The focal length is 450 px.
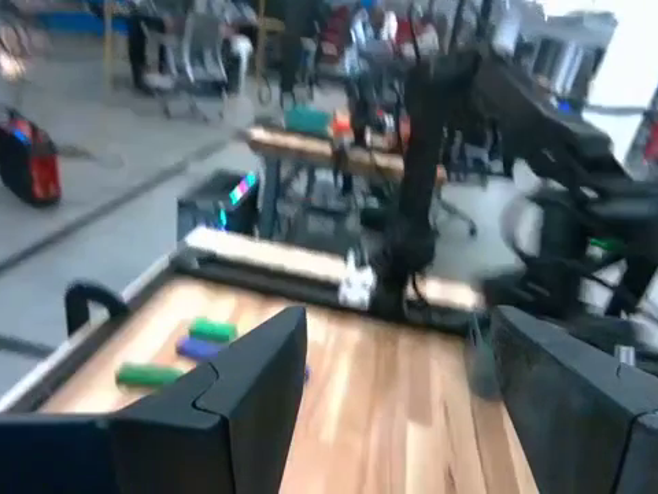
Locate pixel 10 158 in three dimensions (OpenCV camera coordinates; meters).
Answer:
(-1.853, -0.516, 2.727)

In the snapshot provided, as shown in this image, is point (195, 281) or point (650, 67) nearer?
point (195, 281)

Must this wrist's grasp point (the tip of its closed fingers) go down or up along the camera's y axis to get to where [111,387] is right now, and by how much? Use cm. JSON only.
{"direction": "down", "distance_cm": 14.7}

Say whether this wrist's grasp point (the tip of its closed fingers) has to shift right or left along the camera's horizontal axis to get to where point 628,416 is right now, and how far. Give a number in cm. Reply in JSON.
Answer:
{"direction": "right", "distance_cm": 2.2}

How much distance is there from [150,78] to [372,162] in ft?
14.732

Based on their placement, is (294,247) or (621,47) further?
(621,47)

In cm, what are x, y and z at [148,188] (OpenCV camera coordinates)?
(-125.9, -40.9, 322.6)

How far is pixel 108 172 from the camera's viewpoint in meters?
3.361

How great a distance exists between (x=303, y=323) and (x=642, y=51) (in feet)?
18.043

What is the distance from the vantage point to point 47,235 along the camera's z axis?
97.15 inches

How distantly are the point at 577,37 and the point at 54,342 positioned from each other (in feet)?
17.690

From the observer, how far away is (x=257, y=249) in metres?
0.881

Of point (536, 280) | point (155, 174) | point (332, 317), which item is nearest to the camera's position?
point (536, 280)

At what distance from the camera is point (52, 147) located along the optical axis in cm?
268.4

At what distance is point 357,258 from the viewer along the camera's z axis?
2.891 ft

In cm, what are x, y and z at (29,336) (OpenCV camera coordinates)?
(-115.0, 34.7, 178.8)

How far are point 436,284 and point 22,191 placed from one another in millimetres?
2792

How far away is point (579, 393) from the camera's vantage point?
0.223 feet

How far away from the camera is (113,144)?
3.897 meters

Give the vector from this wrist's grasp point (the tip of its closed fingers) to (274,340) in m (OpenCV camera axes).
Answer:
(-0.029, -0.003, -0.025)

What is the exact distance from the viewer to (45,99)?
4.642 meters

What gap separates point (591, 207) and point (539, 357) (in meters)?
0.399

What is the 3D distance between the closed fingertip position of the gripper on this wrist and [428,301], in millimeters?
694

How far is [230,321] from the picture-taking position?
687 mm

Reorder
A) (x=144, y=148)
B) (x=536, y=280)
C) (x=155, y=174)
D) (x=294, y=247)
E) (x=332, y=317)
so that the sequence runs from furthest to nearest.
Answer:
(x=144, y=148) > (x=155, y=174) > (x=294, y=247) > (x=332, y=317) > (x=536, y=280)

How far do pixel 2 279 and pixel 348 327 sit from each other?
2029mm

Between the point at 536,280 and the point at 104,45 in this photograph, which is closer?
the point at 536,280
